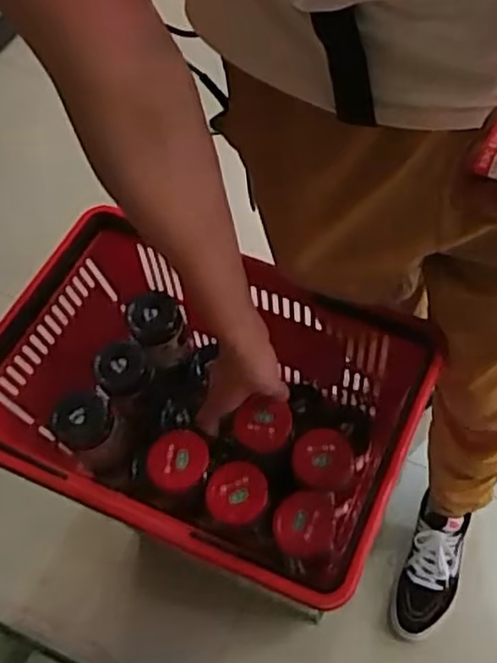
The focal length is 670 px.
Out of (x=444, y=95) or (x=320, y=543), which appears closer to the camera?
(x=444, y=95)

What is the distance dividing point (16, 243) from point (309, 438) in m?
1.599

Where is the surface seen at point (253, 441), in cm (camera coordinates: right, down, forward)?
(1.0, 12.5, 77.4)

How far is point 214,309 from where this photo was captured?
59.8 centimetres

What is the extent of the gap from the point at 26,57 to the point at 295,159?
1.883 m

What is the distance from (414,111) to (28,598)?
1.140 m

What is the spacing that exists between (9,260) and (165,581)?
119.2 centimetres

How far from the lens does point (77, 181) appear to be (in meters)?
2.244

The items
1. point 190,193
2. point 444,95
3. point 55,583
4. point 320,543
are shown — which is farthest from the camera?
point 55,583

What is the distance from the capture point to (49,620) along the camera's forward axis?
1223mm

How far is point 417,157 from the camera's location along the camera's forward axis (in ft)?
1.725

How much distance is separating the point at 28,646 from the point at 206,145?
33.43 inches

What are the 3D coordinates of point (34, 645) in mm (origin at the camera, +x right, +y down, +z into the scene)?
(-301, 453, 1041)

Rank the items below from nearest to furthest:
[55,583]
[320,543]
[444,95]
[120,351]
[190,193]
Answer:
1. [444,95]
2. [190,193]
3. [320,543]
4. [120,351]
5. [55,583]

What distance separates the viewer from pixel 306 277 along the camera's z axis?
64.6 centimetres

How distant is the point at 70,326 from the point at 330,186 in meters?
0.454

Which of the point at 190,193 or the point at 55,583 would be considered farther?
the point at 55,583

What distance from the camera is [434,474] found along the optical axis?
41.63 inches

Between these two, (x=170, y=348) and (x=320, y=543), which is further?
(x=170, y=348)

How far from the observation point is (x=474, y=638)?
118.8 centimetres

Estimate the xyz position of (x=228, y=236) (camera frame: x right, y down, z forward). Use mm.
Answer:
(-14, -82, 574)

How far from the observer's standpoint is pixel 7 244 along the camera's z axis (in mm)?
2084

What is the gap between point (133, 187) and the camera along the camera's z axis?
47.4cm
